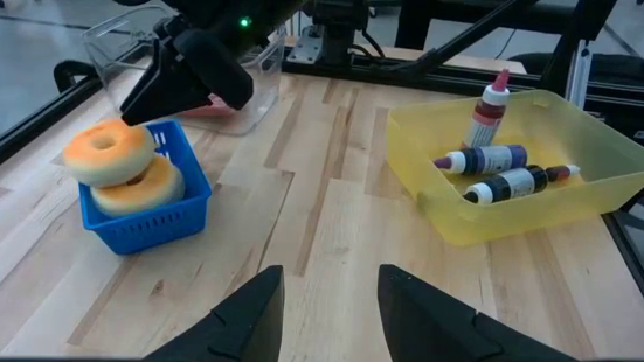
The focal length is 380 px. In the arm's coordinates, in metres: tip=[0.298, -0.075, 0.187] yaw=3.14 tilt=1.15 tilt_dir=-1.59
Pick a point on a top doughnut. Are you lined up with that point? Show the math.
Top doughnut: at (108, 153)
Spot straight below the gripper: below the image
Offset right in the image ≈ -0.179 m
Offset up in the image ≈ 0.220 m
Image right, in the arm's axes = (cos(yaw), sin(yaw)) = (cos(3.14), sin(3.14)) = (-1.000, 0.002)
Image up, in the arm's axes = (-sin(yaw), cos(yaw)) = (-0.002, -1.000)
Move = offset right × image right + offset up × image up = -0.179 × (-1.000, 0.002) + 0.220 × (-0.002, -1.000) = (0.179, -0.220) m
New position = tip + move = (0.298, -0.075) + (0.179, -0.220) = (0.477, -0.295) m
Length of the move = √(0.179² + (-0.220)²) = 0.284 m
Lined up (within 0.02 m)? 0.284 ≥ 0.02, so no
